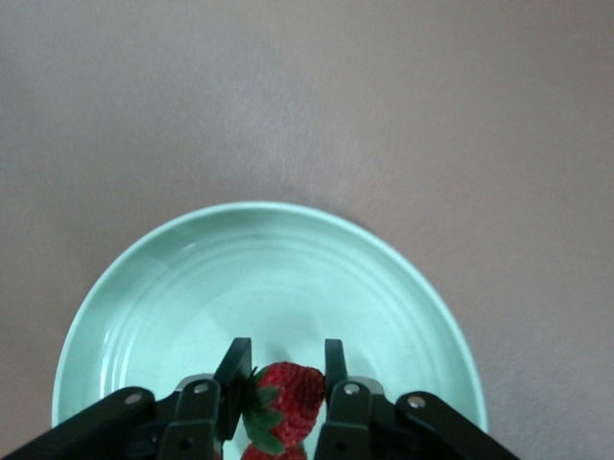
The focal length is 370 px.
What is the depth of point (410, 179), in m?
0.186
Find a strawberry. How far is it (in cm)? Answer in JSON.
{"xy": [284, 395], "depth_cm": 13.6}
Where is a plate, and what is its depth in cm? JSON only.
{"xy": [291, 277], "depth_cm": 18.5}
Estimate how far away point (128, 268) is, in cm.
18.0
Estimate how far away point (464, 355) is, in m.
0.158
